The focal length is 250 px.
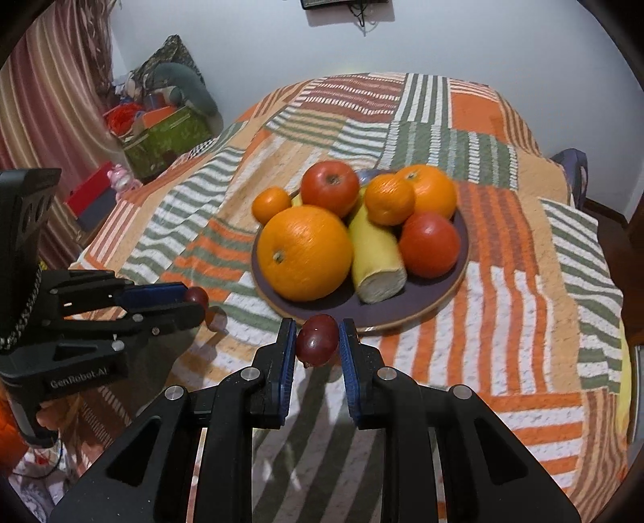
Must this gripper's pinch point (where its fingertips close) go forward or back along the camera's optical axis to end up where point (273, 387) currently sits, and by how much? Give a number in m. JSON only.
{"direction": "back", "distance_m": 0.057}

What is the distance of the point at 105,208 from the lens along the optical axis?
2.409 ft

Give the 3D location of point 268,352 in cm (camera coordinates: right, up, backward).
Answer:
(-1.8, -3.3, -9.0)

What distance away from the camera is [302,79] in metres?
1.033

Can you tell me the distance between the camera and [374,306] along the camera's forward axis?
0.166m

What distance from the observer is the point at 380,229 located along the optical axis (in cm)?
17.3

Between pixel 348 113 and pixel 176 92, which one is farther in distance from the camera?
pixel 176 92

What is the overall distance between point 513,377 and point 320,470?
0.135 meters

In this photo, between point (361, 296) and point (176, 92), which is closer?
point (361, 296)

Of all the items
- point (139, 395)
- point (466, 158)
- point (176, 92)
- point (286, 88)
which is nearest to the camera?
point (139, 395)

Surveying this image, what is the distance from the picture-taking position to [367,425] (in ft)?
0.205

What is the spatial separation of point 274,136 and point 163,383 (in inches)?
14.18

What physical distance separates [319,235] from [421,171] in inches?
4.23

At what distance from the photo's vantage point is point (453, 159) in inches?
11.79

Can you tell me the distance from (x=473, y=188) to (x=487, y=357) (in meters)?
0.194

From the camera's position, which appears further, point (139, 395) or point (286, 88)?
point (286, 88)

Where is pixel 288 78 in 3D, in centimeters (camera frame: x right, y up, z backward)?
(-14.2, 100.8, -104.9)

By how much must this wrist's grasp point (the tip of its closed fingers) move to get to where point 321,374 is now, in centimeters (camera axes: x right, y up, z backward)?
(0.3, -2.9, -1.2)

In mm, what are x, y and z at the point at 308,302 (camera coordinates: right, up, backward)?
(-5, -25, -178)

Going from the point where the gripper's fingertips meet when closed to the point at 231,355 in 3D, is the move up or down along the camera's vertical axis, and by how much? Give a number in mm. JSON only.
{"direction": "down", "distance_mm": 27}

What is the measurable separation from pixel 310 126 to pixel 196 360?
38.0 cm

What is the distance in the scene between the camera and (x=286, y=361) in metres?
0.086

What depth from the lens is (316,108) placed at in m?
0.391

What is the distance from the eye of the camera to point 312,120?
14.90 inches

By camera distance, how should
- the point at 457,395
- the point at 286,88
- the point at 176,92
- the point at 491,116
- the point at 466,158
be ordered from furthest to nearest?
the point at 176,92
the point at 286,88
the point at 491,116
the point at 466,158
the point at 457,395

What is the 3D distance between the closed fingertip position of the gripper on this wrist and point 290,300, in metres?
0.056

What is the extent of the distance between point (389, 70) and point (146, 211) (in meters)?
1.190
